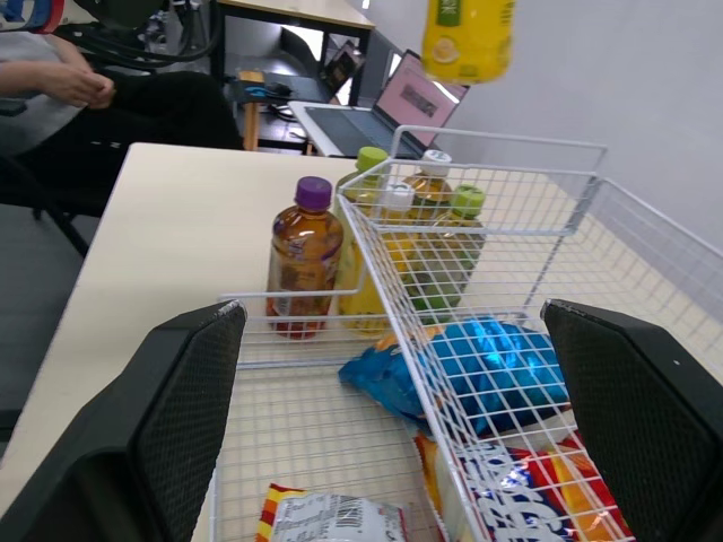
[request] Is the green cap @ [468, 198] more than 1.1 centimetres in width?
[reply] Yes.
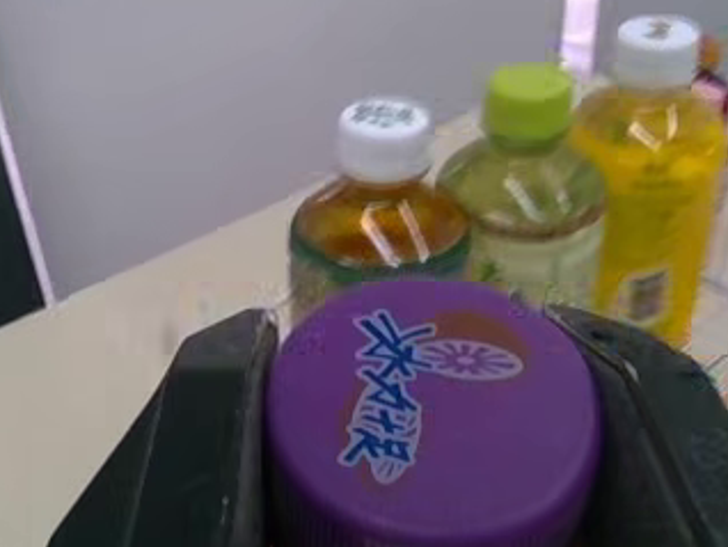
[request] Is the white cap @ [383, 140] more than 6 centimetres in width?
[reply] No.
